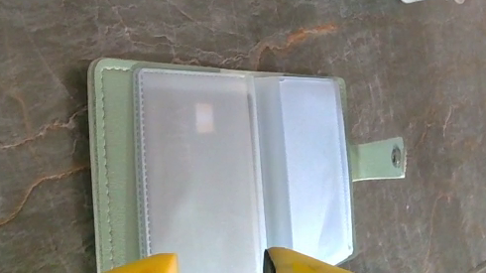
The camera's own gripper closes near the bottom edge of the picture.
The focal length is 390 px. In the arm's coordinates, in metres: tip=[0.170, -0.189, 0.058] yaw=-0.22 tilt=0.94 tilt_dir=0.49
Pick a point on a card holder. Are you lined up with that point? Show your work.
Card holder: pixel (221, 185)
Where the gripper would land if lowered vertically: (127, 246)
Error right in the picture ≈ 0.039 m
Error up in the picture ≈ 0.018 m
Picture right, in the arm's axes = (cos(yaw), sin(yaw)) = (cos(-0.22), sin(-0.22)) = (0.976, -0.218)
Picture up, in the arm's axes = (-sin(yaw), cos(yaw)) = (0.218, 0.976)
Move = error right · picture right + error up · picture up = 0.039 · (0.976, -0.218) + 0.018 · (0.218, 0.976) = (0.042, 0.009) m
Goal = tip + move = (0.170, -0.189) + (0.042, 0.009) = (0.212, -0.180) m
Length of the move = √(0.042² + 0.009²) = 0.043 m
Lined up (within 0.02 m)? 0.043 ≥ 0.02, so no
